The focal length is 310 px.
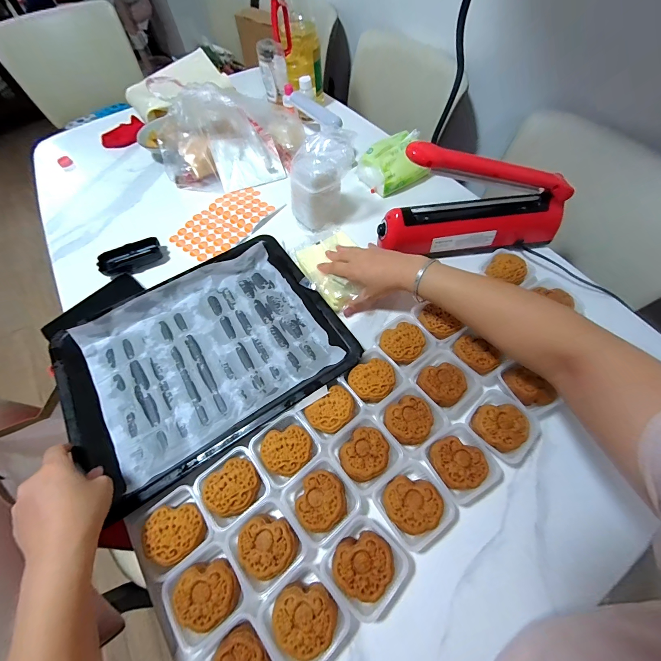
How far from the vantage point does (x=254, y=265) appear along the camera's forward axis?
0.566m

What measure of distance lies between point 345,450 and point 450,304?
0.227 metres

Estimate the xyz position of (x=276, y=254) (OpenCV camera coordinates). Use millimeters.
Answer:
(-96, -135, 548)

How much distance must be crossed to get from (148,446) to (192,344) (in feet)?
0.520

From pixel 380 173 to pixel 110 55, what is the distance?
1.313m

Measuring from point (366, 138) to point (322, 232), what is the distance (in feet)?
1.187

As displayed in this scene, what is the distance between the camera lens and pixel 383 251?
1.484 feet

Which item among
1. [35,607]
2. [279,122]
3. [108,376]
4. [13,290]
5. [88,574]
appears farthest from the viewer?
[13,290]

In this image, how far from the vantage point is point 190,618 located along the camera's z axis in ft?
1.021

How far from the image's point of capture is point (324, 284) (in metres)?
0.519

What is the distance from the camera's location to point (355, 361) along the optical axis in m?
0.439

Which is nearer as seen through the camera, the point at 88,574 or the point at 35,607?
the point at 35,607

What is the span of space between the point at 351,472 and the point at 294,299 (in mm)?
284

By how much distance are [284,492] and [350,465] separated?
0.086 m

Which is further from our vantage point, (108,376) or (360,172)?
(360,172)

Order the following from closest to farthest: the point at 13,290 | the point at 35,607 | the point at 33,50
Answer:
the point at 35,607 → the point at 33,50 → the point at 13,290

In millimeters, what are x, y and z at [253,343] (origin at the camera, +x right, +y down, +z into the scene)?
(-123, 21, 492)

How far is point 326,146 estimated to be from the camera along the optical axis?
0.503 meters

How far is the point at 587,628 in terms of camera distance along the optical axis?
0.773 feet

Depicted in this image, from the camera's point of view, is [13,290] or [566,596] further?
[13,290]

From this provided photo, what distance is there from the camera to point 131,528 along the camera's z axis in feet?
1.244

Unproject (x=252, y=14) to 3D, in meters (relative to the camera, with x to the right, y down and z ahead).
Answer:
(-0.273, -1.110, 1.084)

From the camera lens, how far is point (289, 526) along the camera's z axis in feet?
1.145
